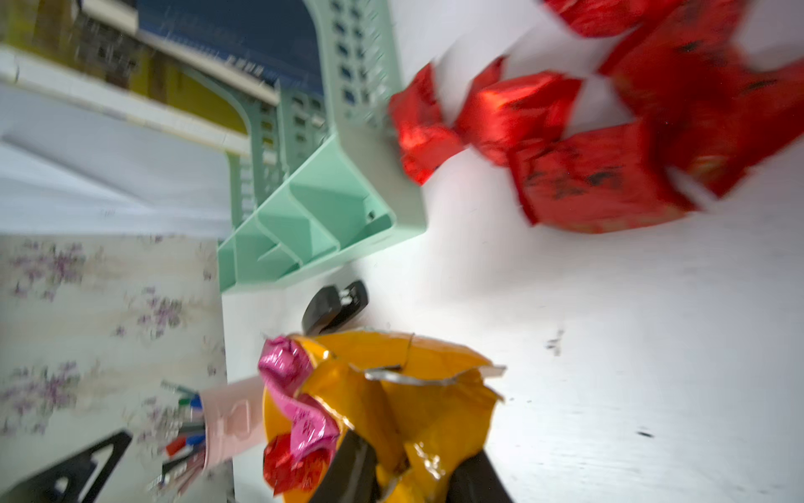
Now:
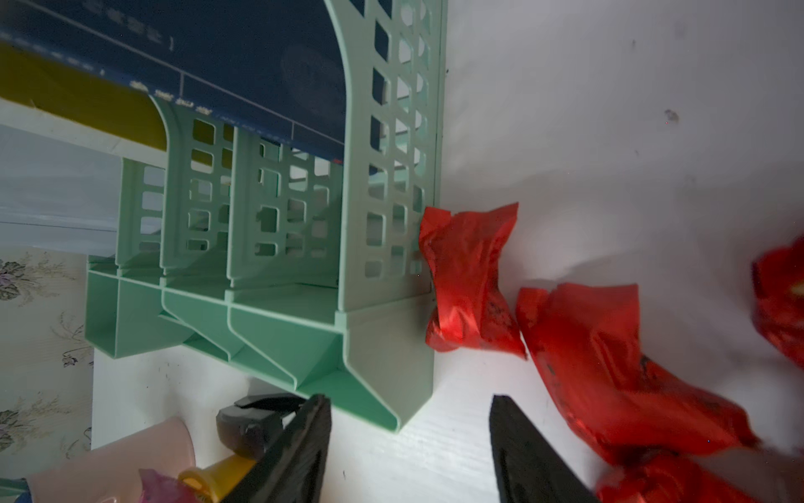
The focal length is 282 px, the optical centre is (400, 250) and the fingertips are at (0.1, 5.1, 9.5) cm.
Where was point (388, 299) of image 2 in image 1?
[369, 135]
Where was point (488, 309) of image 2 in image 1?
[430, 120]
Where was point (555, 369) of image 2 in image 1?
[473, 131]
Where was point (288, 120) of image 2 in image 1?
[303, 72]
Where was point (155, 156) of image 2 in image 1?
[244, 143]
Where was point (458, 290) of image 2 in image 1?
[412, 118]
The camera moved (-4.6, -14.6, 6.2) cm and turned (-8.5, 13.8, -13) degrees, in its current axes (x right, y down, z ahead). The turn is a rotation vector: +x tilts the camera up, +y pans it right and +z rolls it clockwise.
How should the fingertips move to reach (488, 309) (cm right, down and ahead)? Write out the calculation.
Match in image 1: (430, 120)
Lens distortion: small, but non-square pixels can throw off triangulation
Depth by eye ≈ 13.7 cm
Right of the camera ≈ 4.2 cm
Down from the camera ≈ 2.7 cm
Offset = (right, down, depth) - fingertips = (4.2, 2.7, 13.7) - (0.1, 5.1, 9.5) = (4.1, -2.4, 4.2) cm
Is that point where the fingertips would close? no
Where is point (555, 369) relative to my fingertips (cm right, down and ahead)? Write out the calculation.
Match in image 1: (473, 131)
Lens distortion: small
Corrected for the turn = (473, 131) rotated by (8.5, -13.8, 13) degrees = (437, 98)
Parallax in y = 98 - 369 = -271 px
Pixels from centre = 98 - 250 = -152 px
Depth = (focal length × move down - pixels from centre × move ahead) / parallax = (282 × (-14.6) - (-152) × 6.2) / (-271) = (-4117.2 - (-942.4)) / (-271) = -3174.8 / (-271) = 11.7 cm
Right of the camera ≈ 6.4 cm
Down from the camera ≈ 4.6 cm
Offset = (right, down, depth) - fingertips = (6.4, 4.6, 11.7) - (0.1, 5.1, 9.5) = (6.3, -0.5, 2.2) cm
Is that point where the fingertips would close? no
